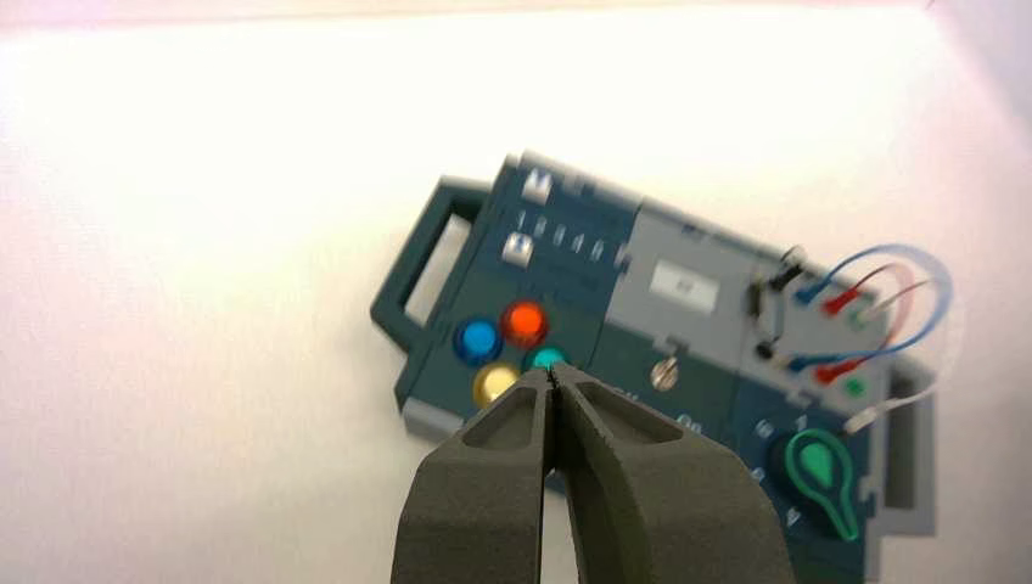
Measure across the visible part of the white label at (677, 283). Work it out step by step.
Actual span ≈ 5.0 cm
Edges: (654, 274), (716, 299)
Span in pixels = √((716 - 654)² + (299 - 274)²) = 67 px
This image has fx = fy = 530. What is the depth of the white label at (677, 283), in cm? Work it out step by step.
Depth = focal length × actual span / span in pixels = 530 × 5.0 / 67 = 39.6 cm
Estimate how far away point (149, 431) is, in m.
0.372
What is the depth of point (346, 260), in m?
0.445
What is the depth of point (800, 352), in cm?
38.4
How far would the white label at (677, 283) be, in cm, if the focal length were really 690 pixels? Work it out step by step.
Depth = focal length × actual span / span in pixels = 690 × 5.0 / 67 = 51.5 cm
